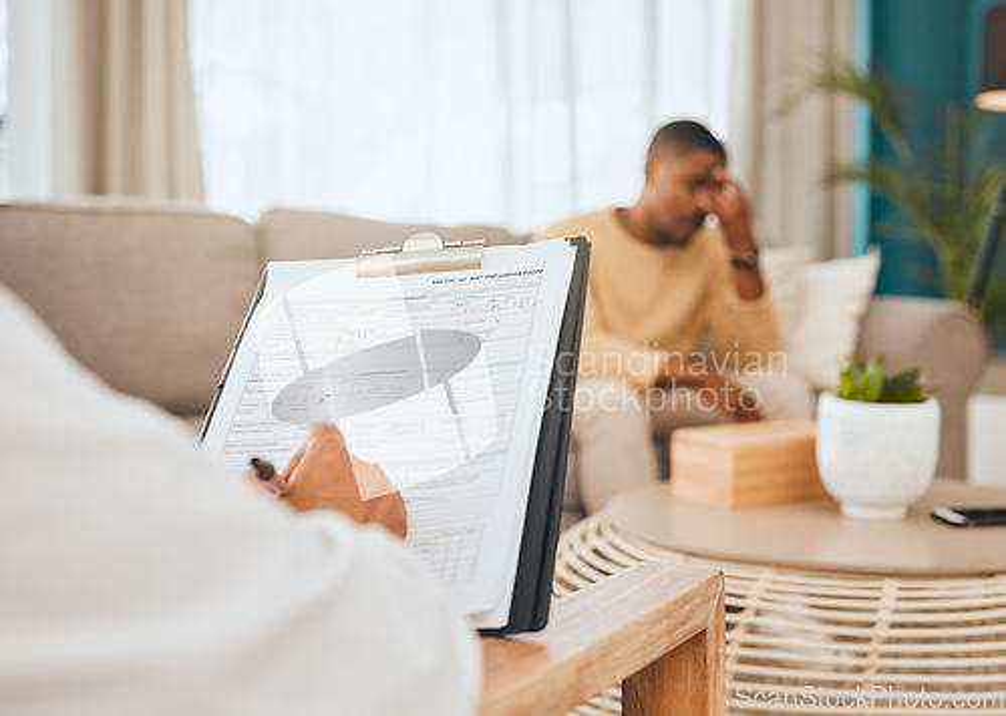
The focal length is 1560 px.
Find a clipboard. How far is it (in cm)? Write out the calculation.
Pixel: (550, 429)
Edge pixels: (413, 236), (546, 622)
Size in pixels = √((546 − 413)² + (622 − 236)²) = 408 px
Real size ≈ 29.6 cm
Distance from the camera = focal length × real size / size in pixels = 1560 × 29.6 / 408 = 113.2 cm
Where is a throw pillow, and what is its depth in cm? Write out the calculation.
Pixel: (831, 316)
Edge pixels: (809, 381), (858, 256)
Size in pixels = √((858 − 809)² + (381 − 256)²) = 134 px
Real size ≈ 28.2 cm
Distance from the camera = focal length × real size / size in pixels = 1560 × 28.2 / 134 = 328.3 cm
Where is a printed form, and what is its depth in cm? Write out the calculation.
Pixel: (413, 397)
Edge pixels: (264, 292), (530, 477)
Size in pixels = √((530 − 264)² + (477 − 292)²) = 324 px
Real size ≈ 24.7 cm
Distance from the camera = focal length × real size / size in pixels = 1560 × 24.7 / 324 = 118.9 cm
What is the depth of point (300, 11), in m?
3.486
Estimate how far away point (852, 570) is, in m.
1.683
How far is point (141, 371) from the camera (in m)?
2.500
